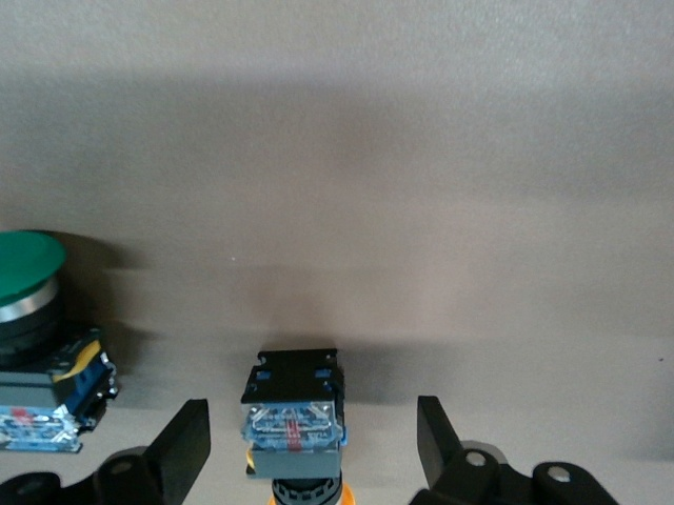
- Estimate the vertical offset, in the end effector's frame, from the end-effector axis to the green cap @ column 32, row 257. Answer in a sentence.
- The up/down move of the end effector in its own frame that lines it up with the green cap @ column 32, row 257 is 65 millimetres up.
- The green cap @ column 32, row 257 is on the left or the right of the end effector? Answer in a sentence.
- The green cap @ column 32, row 257 lies to the gripper's left.
